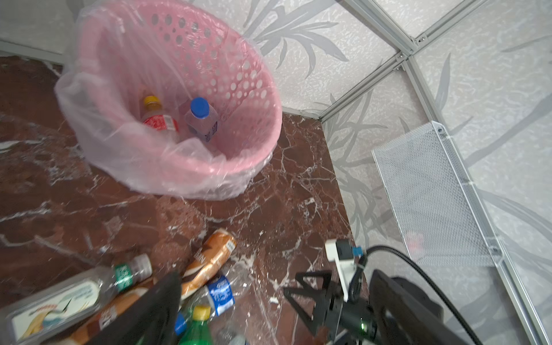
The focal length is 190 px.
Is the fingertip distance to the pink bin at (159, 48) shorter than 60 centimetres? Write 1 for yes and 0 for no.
1

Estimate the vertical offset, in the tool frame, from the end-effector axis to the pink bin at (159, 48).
up 11.6 centimetres

